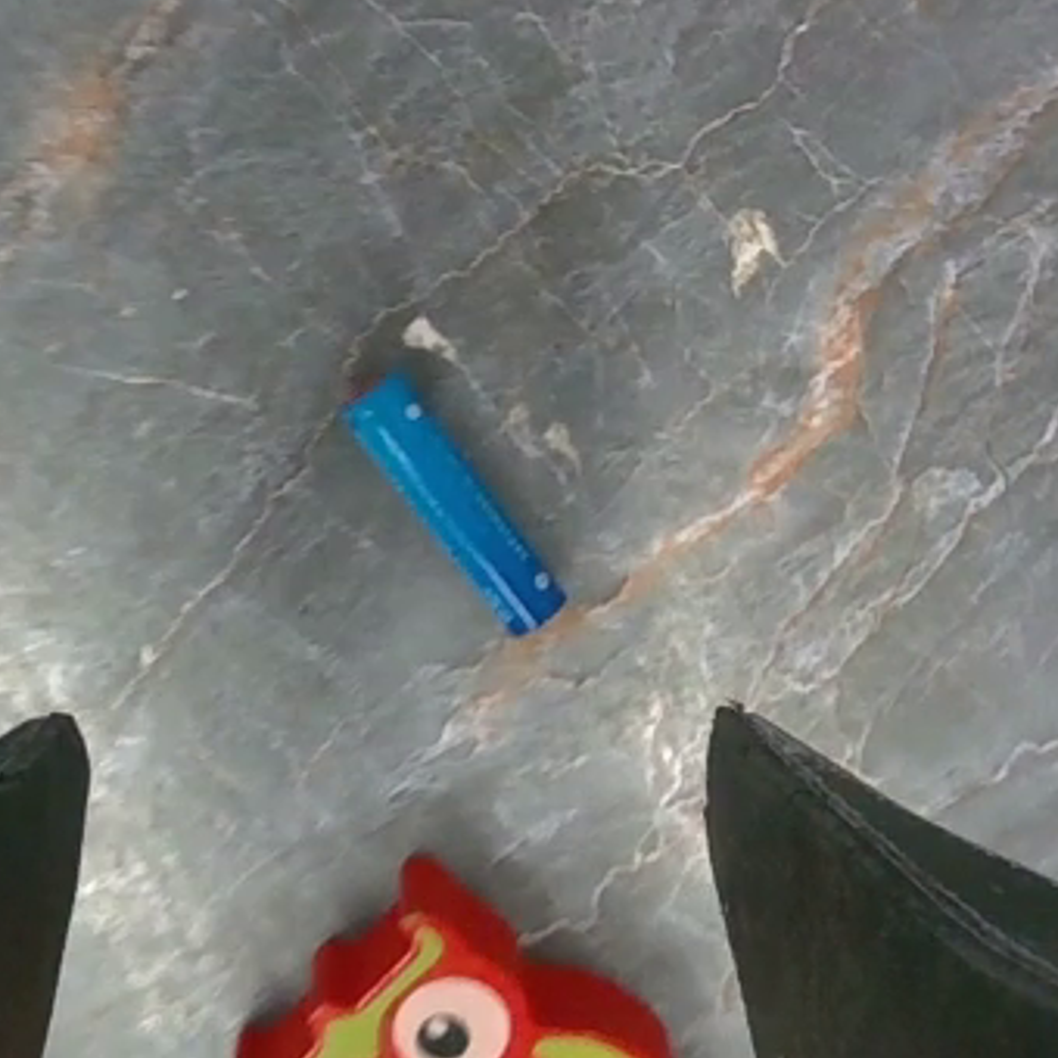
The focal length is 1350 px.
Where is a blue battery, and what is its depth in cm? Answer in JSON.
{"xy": [452, 502], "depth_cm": 19.2}
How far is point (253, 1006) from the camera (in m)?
0.224
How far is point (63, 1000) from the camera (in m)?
0.223
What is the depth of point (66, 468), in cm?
19.9
